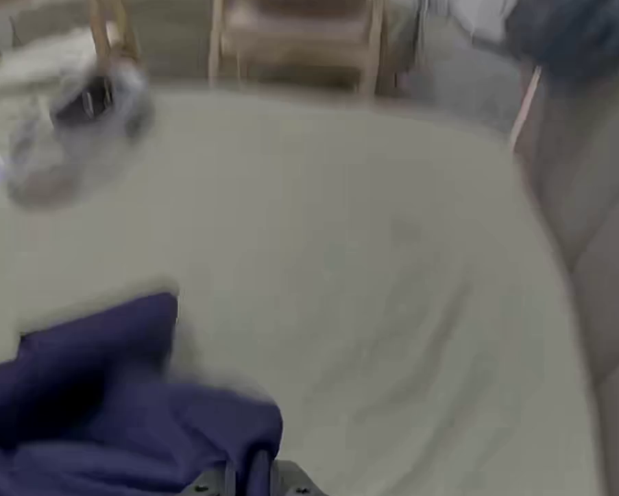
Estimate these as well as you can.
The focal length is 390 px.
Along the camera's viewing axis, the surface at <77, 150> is 47.5 cm out.
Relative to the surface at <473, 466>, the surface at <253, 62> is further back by 94.3 cm.
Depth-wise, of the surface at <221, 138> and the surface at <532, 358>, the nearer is the surface at <532, 358>.
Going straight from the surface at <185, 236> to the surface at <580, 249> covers 50.5 cm.
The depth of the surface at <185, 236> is 45.2 cm.
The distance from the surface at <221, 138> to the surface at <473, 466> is 55.8 cm.
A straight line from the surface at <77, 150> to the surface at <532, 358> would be 64.1 cm long.
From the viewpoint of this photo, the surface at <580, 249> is 44.1 cm away.
